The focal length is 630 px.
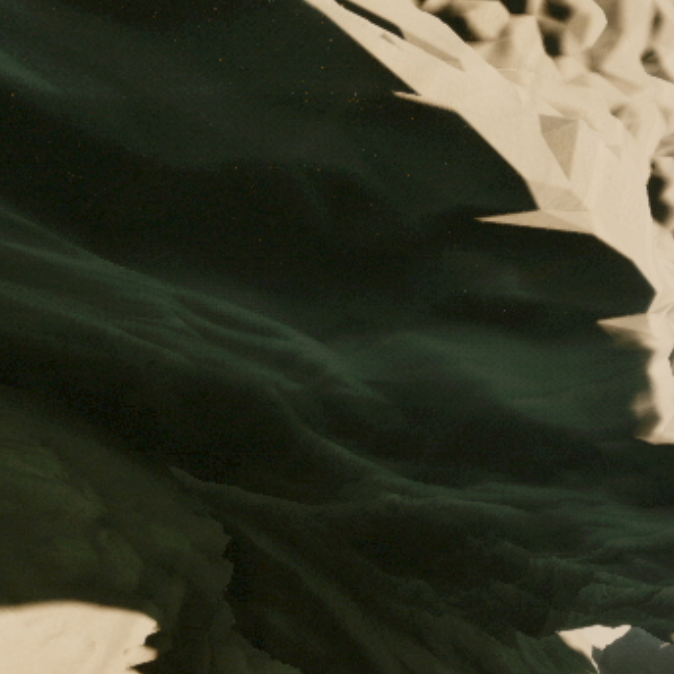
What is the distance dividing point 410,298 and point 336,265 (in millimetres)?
685

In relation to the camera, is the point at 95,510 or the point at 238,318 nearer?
the point at 238,318

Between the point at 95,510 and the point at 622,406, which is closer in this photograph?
the point at 622,406

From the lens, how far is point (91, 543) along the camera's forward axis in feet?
26.9

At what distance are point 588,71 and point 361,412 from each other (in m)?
5.41

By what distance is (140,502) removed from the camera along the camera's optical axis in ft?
34.4

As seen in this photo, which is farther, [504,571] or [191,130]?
[504,571]

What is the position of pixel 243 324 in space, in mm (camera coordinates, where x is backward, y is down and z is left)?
(-6082, -131, 838)

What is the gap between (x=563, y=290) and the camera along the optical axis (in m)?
4.22

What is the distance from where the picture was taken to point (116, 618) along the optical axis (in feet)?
24.7

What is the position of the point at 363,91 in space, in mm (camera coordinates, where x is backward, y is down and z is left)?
(-3193, -1273, -151)

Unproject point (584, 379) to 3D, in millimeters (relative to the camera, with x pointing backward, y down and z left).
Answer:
(-6339, 440, -2627)

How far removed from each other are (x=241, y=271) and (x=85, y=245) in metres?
0.96

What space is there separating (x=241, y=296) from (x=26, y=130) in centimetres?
173

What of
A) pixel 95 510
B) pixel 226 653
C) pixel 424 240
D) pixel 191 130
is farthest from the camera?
pixel 226 653

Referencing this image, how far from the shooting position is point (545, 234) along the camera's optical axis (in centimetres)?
365

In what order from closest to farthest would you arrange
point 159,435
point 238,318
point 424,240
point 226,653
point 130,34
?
1. point 130,34
2. point 424,240
3. point 238,318
4. point 226,653
5. point 159,435

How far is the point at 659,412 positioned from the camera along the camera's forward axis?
24.8ft

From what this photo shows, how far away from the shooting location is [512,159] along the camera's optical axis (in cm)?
326

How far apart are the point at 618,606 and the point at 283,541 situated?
1271 centimetres

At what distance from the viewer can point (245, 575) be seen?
16562 mm

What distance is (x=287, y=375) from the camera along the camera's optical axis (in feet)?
28.2

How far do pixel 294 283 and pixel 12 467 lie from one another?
6.18 metres
